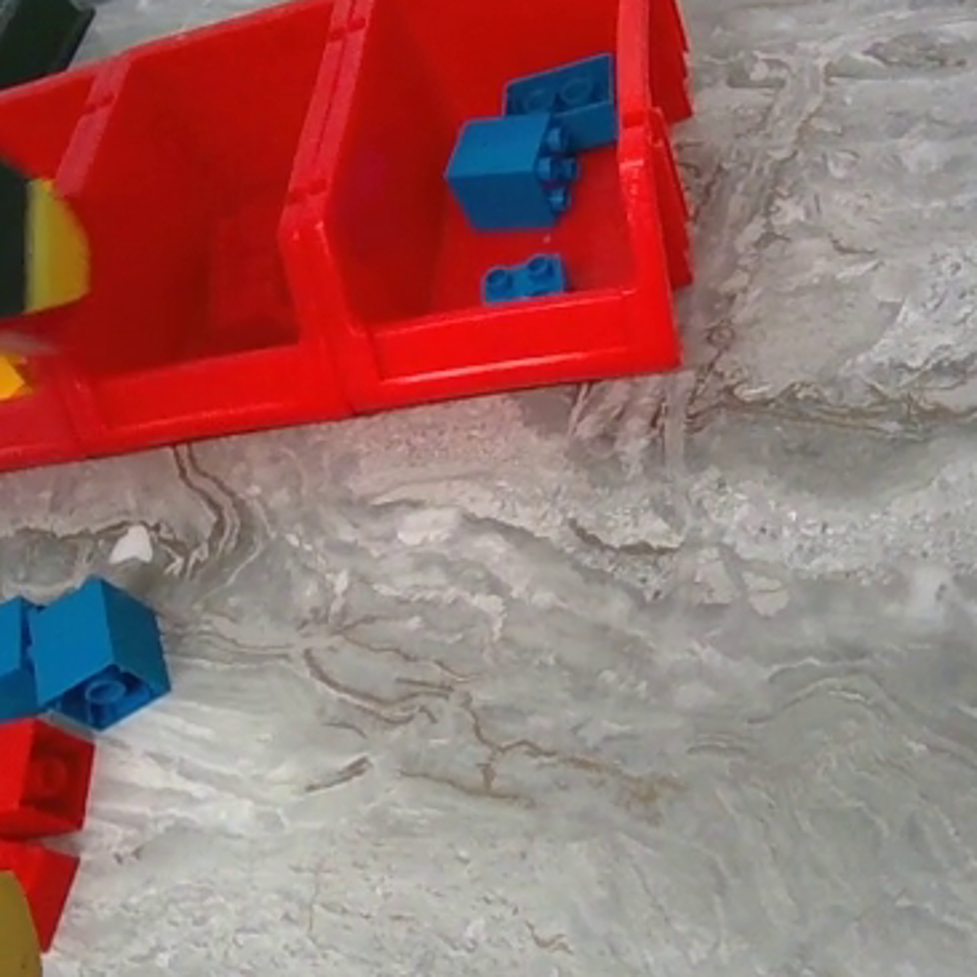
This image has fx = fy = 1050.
<question>Is the separation between the blue brick near [513, 166] and the tool tip below 10 cm?</question>
<answer>No</answer>
